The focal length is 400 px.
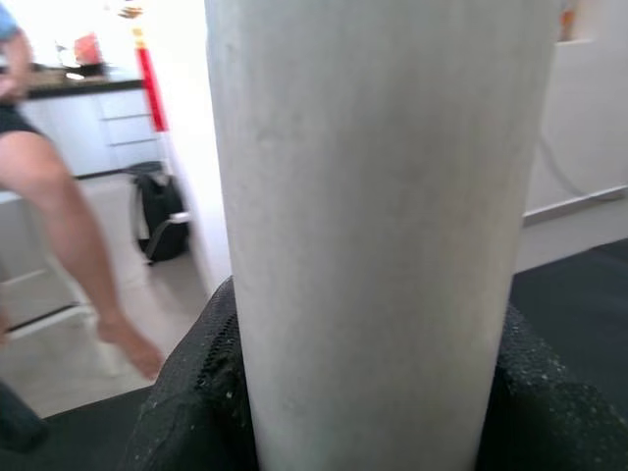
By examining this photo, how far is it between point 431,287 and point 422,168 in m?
0.01

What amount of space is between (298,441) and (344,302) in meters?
0.02

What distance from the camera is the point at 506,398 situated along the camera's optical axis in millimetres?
60

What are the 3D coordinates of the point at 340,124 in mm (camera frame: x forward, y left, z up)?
(44, -3, 12)

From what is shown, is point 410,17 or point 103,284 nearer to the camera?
point 410,17

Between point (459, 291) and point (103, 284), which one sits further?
point (103, 284)

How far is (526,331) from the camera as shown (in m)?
0.07

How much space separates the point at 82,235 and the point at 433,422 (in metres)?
1.01

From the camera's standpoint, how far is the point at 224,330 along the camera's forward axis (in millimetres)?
65

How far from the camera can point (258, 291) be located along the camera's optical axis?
0.05m

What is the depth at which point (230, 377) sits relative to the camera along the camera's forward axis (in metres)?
0.06

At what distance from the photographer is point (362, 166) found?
0.04 metres

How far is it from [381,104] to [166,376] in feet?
0.17

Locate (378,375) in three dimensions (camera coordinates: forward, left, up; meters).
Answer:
(0.051, -0.008, -0.018)

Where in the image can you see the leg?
[379,195]

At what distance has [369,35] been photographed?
0.132ft

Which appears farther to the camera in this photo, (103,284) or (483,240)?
(103,284)

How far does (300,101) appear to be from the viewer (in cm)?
4.4
